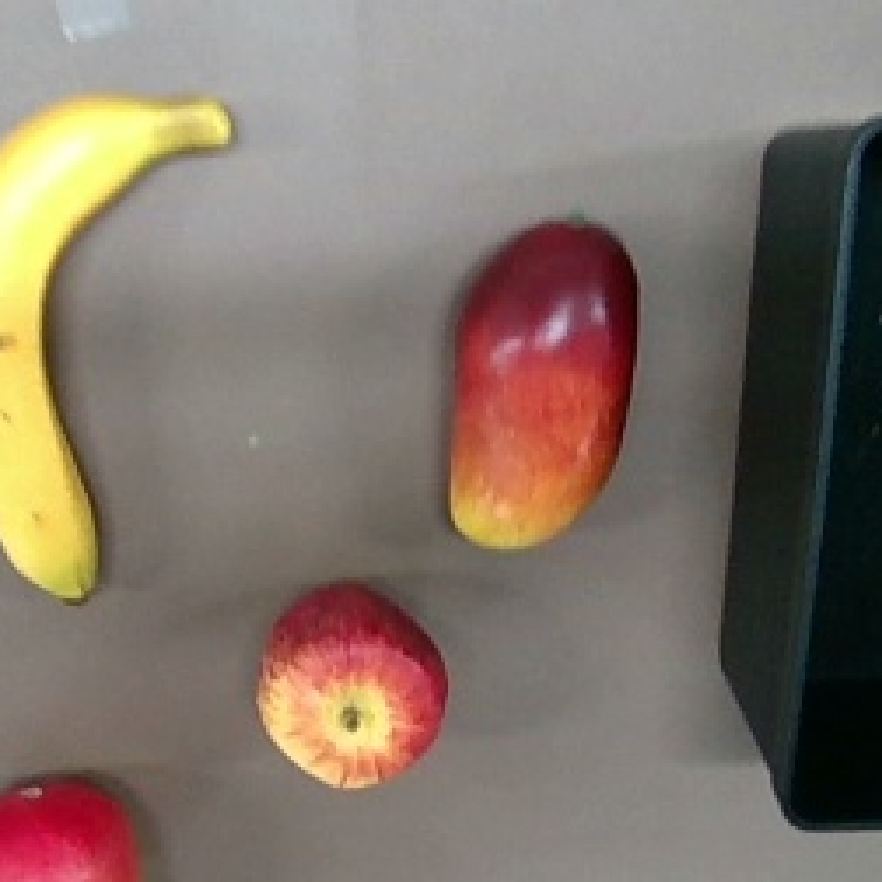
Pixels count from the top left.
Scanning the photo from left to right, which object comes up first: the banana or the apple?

the banana

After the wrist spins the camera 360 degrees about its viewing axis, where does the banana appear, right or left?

left

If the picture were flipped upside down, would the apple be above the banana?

yes

